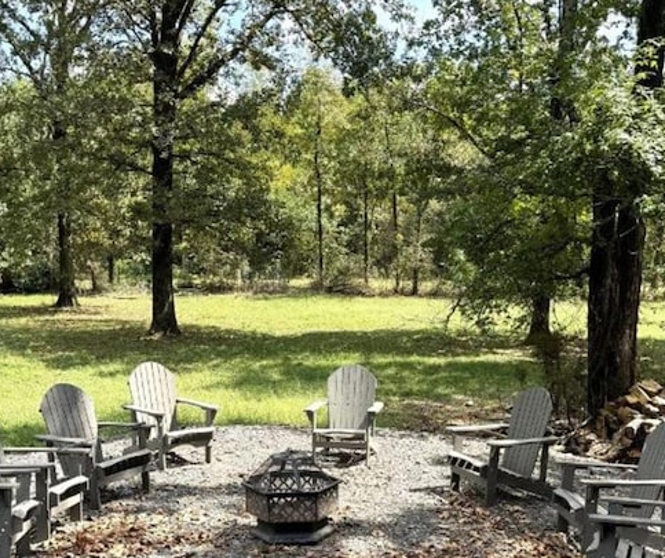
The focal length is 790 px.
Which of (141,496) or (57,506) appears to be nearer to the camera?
(57,506)

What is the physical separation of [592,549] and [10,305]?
23571mm

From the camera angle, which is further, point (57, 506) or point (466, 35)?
point (466, 35)

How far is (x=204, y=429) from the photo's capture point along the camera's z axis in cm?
675

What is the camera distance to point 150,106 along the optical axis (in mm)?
16107

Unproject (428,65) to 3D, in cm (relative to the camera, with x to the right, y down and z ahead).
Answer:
(171, -378, 1419)

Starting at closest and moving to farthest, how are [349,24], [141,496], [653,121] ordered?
[141,496], [653,121], [349,24]

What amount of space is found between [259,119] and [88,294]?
52.1 feet

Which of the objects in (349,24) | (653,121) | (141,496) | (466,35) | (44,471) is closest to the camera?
(44,471)

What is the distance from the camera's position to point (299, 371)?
1216 centimetres

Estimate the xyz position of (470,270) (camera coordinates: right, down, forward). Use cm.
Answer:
(157, -9, 907)

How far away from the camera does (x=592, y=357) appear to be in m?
8.41

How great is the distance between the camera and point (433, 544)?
4800mm

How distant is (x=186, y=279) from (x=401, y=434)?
26.1 m

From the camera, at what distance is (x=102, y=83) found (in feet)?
53.3

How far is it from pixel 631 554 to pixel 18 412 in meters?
6.94

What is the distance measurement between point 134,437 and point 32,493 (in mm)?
1493

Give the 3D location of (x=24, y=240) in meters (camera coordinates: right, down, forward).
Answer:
(-7.10, -0.89, 18.18)

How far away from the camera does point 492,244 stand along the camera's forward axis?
9204 millimetres

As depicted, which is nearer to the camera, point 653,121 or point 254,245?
point 653,121

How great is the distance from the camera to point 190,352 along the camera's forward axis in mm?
14380

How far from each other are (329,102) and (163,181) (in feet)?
49.3

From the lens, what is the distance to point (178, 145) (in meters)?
17.1
